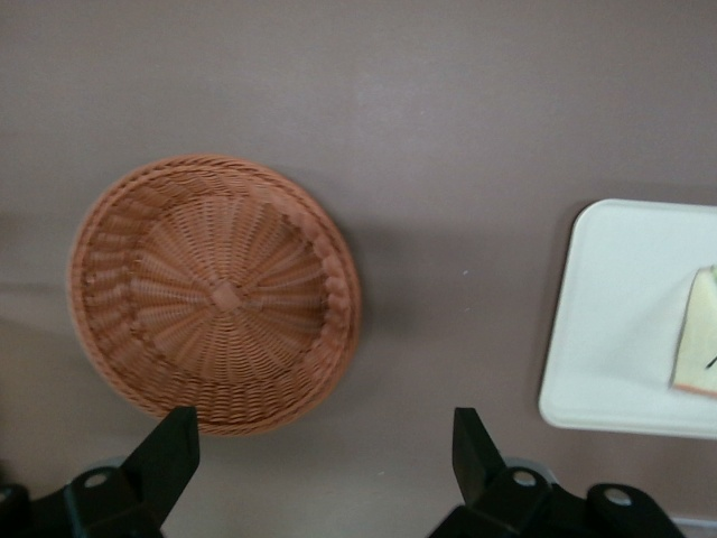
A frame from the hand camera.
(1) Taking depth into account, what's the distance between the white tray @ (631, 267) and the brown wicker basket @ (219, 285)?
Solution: around 448 millimeters
